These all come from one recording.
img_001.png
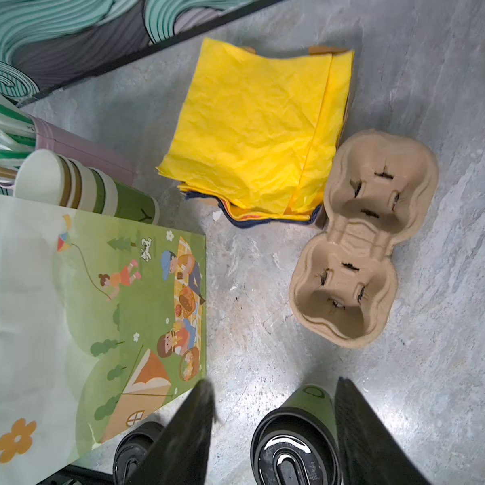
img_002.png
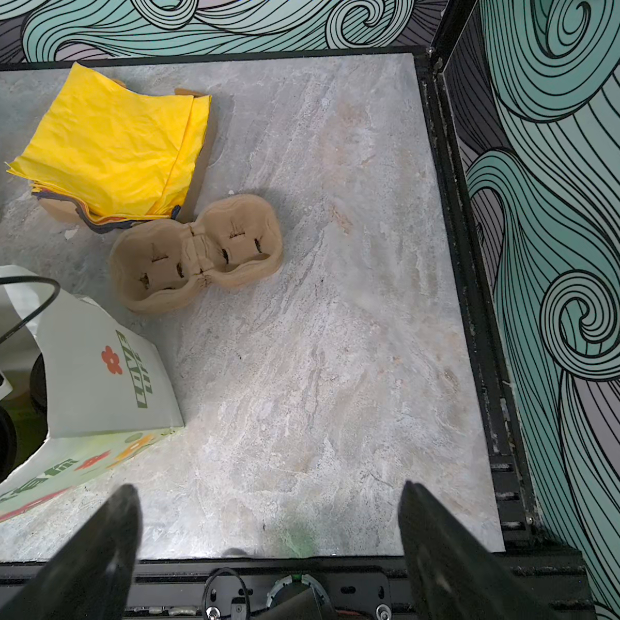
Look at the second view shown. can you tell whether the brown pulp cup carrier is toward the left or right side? left
